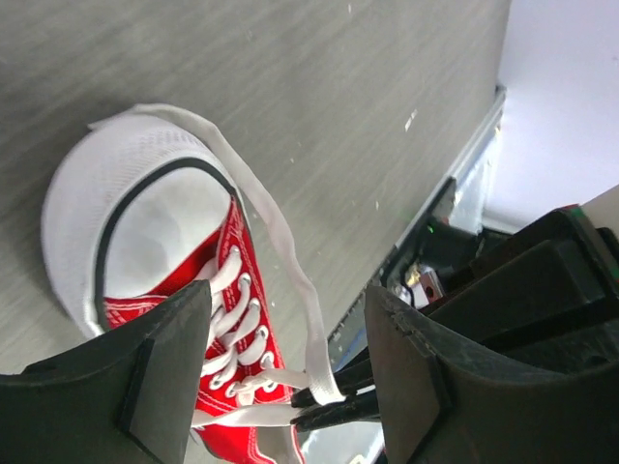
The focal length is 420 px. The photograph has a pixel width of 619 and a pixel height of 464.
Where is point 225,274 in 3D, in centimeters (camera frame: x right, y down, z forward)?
(-3.7, 1.9, 18.5)

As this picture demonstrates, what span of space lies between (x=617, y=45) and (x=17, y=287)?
27.53 inches

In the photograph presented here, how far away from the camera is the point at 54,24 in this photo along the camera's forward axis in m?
0.137

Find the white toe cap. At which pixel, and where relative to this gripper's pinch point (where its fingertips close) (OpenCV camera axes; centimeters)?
(144, 232), offset (-4.8, -1.9, -0.6)

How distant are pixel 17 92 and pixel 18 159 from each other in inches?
0.91

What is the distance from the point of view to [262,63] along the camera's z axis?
0.223 m

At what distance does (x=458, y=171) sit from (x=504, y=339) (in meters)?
0.509

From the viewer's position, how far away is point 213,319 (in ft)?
0.627

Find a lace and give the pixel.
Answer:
(270, 222)

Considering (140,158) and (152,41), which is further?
(152,41)

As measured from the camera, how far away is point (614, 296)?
5.24 inches

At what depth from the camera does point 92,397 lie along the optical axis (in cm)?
5.9

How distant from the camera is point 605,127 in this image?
63.2 centimetres

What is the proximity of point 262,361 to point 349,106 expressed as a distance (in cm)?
19.5

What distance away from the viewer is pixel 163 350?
0.301 feet

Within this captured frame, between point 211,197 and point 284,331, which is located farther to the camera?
point 284,331

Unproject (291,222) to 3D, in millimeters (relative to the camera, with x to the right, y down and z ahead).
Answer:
(-13, -7, 304)

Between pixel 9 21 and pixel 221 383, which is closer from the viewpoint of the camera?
pixel 9 21

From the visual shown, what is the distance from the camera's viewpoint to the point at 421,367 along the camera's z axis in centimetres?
8.2
